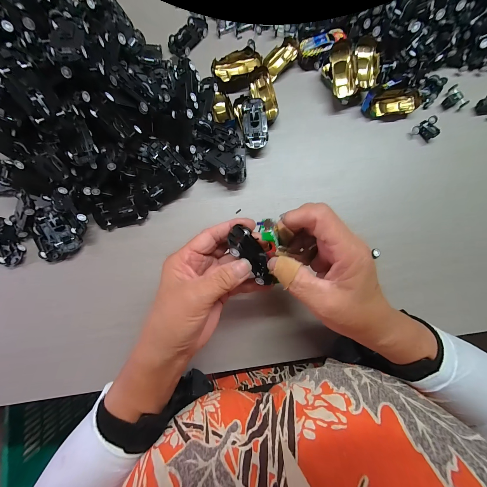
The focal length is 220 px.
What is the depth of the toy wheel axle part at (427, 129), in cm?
29.8
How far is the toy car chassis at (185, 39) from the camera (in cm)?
30.7
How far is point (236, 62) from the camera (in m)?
0.287
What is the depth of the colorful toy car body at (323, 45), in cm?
29.9
